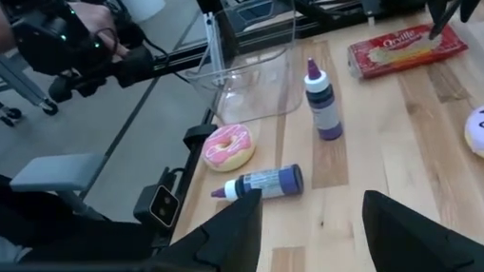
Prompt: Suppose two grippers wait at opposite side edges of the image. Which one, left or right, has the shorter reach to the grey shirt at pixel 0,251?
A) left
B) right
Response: A)

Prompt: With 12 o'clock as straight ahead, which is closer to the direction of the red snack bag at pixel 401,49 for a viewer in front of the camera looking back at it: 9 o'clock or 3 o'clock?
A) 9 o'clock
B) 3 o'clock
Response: A)

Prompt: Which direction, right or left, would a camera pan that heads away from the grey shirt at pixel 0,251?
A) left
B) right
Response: B)

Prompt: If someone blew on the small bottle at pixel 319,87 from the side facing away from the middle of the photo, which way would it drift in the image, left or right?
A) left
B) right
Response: A)

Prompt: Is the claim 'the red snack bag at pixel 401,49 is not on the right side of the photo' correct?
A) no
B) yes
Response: A)

